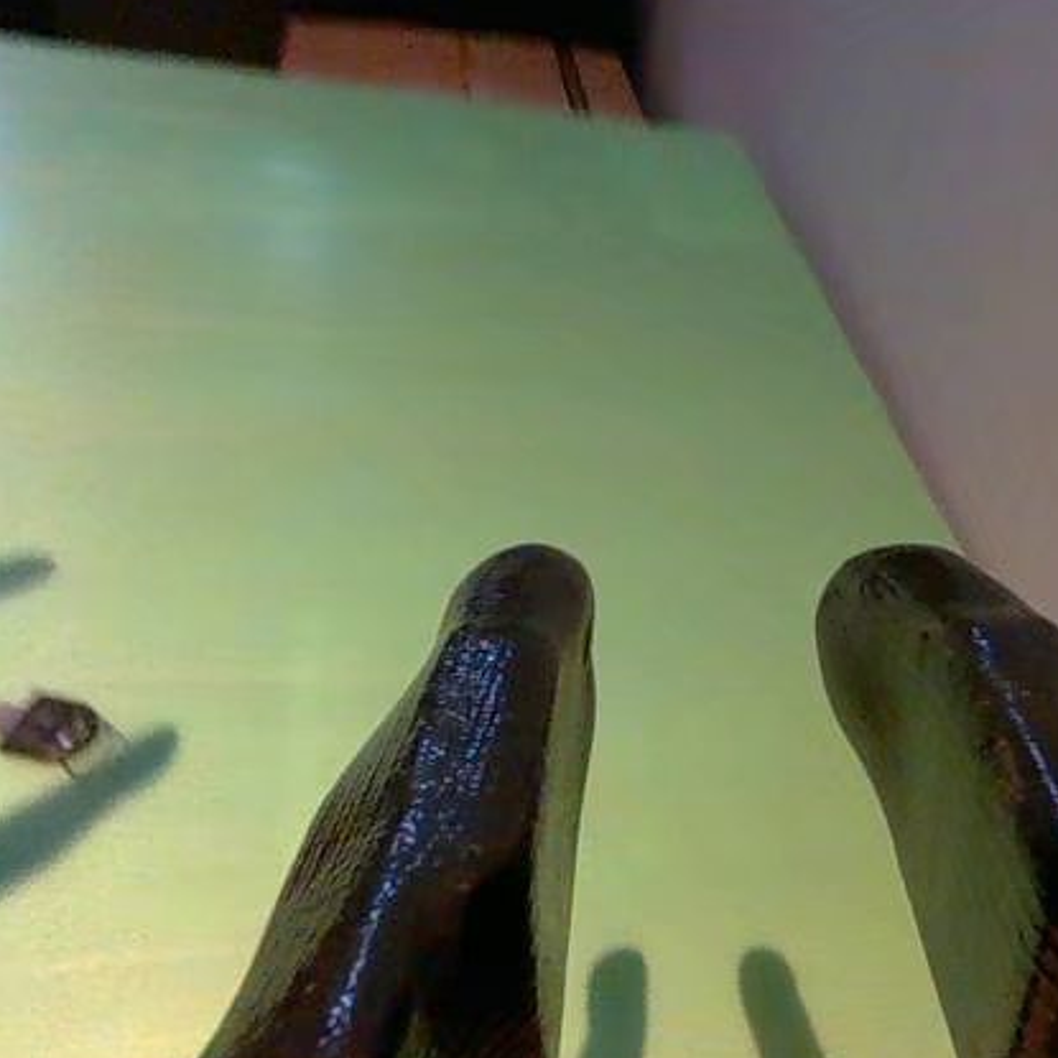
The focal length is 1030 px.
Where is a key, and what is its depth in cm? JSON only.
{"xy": [47, 727], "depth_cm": 26.6}
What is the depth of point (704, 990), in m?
0.25
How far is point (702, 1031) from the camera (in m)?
0.24
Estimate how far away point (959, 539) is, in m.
0.42
